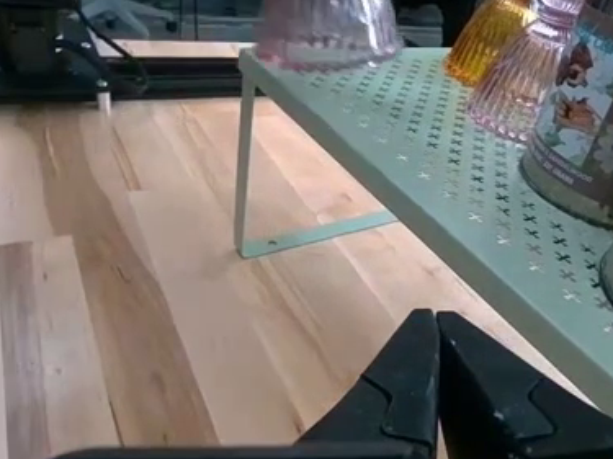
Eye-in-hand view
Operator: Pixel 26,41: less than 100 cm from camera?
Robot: Yes.
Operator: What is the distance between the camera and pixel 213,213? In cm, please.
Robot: Its depth is about 44.5 cm.
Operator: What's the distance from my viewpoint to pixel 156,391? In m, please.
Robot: Roughly 0.302 m from the viewpoint.
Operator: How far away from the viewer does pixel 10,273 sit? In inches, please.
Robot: Approximately 14.4 in.
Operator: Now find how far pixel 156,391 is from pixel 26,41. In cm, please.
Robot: Roughly 39.2 cm.
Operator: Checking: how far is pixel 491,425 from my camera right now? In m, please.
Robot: It's about 0.063 m away.
